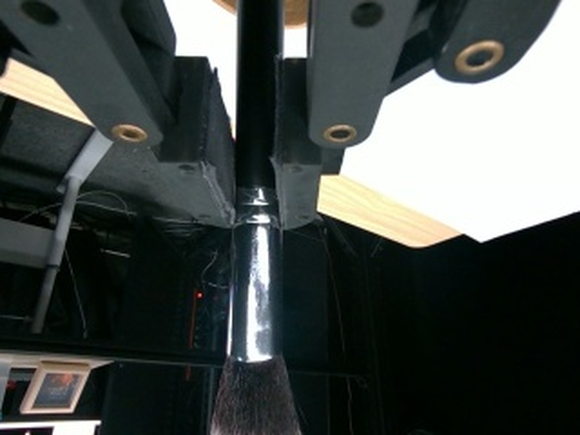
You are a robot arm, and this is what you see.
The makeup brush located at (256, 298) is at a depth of 8.6 cm.
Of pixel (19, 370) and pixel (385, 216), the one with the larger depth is pixel (19, 370).
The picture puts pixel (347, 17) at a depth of 4.5 cm.
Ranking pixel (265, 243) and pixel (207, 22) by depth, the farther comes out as pixel (207, 22).
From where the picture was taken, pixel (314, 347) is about 142.8 cm away.
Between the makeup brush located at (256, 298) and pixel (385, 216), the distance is 46.6 cm.
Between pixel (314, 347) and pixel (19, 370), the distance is 90.4 cm.
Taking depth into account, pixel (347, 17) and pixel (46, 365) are 115.1 cm apart.
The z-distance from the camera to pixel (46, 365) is 95.1 cm.
